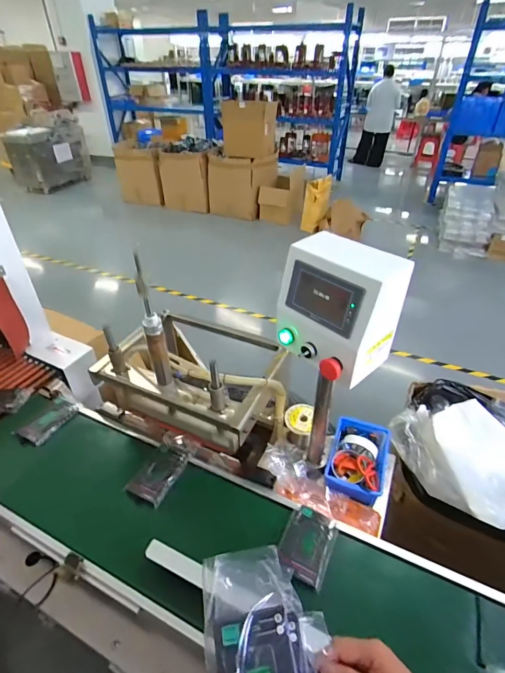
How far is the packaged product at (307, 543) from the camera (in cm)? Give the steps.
Edge pixels: (321, 514), (293, 578)
True size ≈ 13.9 cm
Apparent size = √((321 - 293)² + (578 - 514)²) = 70 px
Focal length ≈ 360 px
Depth = focal length × true size / apparent size = 360 × 13.9 / 70 = 71.5 cm
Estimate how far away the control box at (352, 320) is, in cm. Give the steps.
Edge pixels: (389, 253), (349, 389)
True size ≈ 25.1 cm
Apparent size = √((389 - 349)² + (389 - 253)²) = 142 px
Depth = focal length × true size / apparent size = 360 × 25.1 / 142 = 63.6 cm
